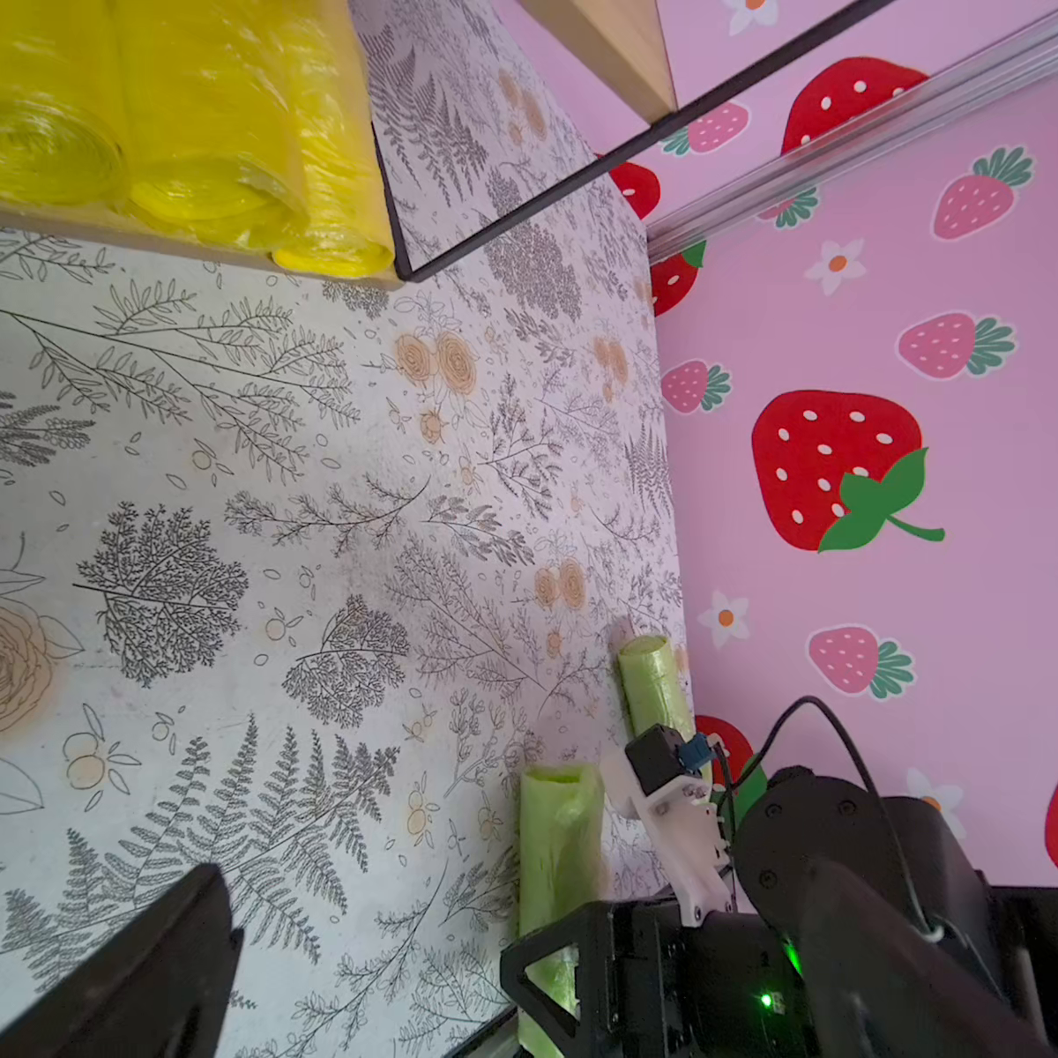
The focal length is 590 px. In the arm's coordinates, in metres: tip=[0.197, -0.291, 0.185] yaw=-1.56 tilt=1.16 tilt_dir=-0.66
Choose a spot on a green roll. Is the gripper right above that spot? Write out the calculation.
Green roll: at (562, 795)
Where the gripper would land: (87, 828)
Offset right in the image: about 0.226 m
Offset up in the image: about 0.003 m
Image right, in the arm's axes = (cos(yaw), sin(yaw)) = (cos(-1.56), sin(-1.56)) = (0.011, -1.000)
Image up, in the arm's axes = (-sin(yaw), cos(yaw)) = (1.000, 0.011)
Move = offset right * image right + offset up * image up = 0.226 * (0.011, -1.000) + 0.003 * (1.000, 0.011) = (0.005, -0.226) m
Goal = tip + move = (0.197, -0.291) + (0.005, -0.226) = (0.202, -0.517) m
Distance to move = sqrt(0.005^2 + (-0.226)^2) = 0.226 m
Lined up (within 0.02 m)? 0.226 >= 0.02, so no
